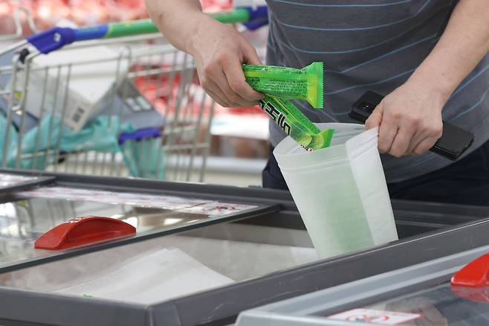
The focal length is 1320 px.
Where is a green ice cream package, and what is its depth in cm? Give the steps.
Location: (288, 82)
Endpoints: (244, 74), (323, 87)
Size in the image = sqrt((323 - 244)**2 + (87 - 74)**2) = 80 px
Physical size ~ 9.8 cm
Depth = focal length * physical size / size in the image = 1320 * 9.8 / 80 = 161.7 cm
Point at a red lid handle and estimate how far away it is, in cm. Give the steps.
Location: (83, 232)
Endpoints: (36, 241), (135, 228)
Size in the image = sqrt((135 - 36)**2 + (241 - 228)**2) = 100 px
Physical size ~ 12.6 cm
Depth = focal length * physical size / size in the image = 1320 * 12.6 / 100 = 166.3 cm
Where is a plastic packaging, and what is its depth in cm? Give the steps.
Location: (340, 190)
Endpoints: (318, 125), (364, 247)
Size in the image = sqrt((364 - 318)**2 + (247 - 125)**2) = 130 px
Physical size ~ 15.9 cm
Depth = focal length * physical size / size in the image = 1320 * 15.9 / 130 = 161.4 cm
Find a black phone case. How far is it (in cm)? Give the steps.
Location: (443, 144)
Endpoints: (355, 103), (468, 147)
Size in the image = sqrt((468 - 355)**2 + (147 - 103)**2) = 121 px
Physical size ~ 15.7 cm
Depth = focal length * physical size / size in the image = 1320 * 15.7 / 121 = 171.3 cm
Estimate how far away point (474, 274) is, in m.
1.385
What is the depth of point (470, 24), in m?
1.756
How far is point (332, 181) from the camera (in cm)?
159.7
